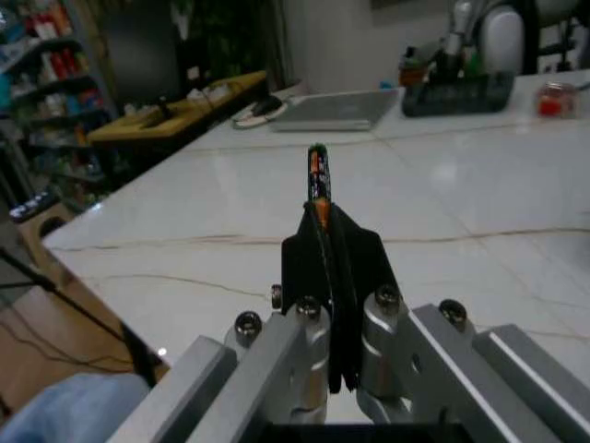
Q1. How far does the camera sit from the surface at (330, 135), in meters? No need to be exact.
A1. 0.72 m.

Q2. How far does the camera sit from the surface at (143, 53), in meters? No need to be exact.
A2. 1.47 m.

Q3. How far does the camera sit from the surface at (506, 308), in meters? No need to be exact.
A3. 0.28 m.

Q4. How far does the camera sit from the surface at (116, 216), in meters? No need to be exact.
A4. 0.74 m.

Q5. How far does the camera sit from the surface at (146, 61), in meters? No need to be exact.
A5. 1.47 m.

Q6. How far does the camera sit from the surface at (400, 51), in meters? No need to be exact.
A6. 2.37 m.

